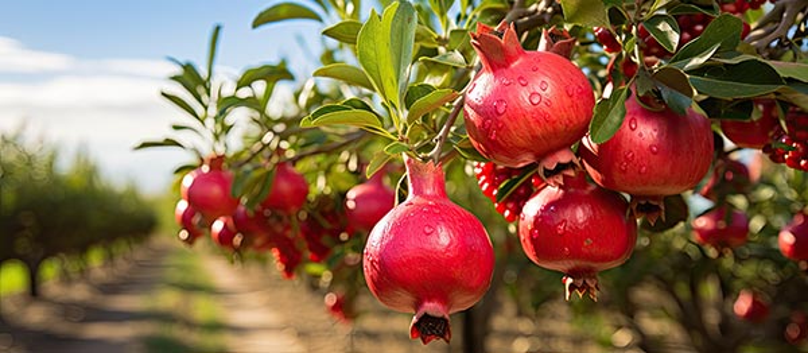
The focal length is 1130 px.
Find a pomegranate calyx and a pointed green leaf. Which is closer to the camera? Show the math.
Pomegranate calyx: at (496, 46), depth ≈ 76.0 cm
Pointed green leaf: at (345, 74), depth ≈ 94.4 cm
Comparison: 76.0 < 94.4
Closer to the camera: pomegranate calyx
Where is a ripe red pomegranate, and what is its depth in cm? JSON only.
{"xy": [428, 255], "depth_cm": 74.7}
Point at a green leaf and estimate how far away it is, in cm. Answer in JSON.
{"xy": [737, 80], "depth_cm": 80.2}
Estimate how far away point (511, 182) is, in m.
0.906
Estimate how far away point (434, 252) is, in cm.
74.7
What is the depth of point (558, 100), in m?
0.743
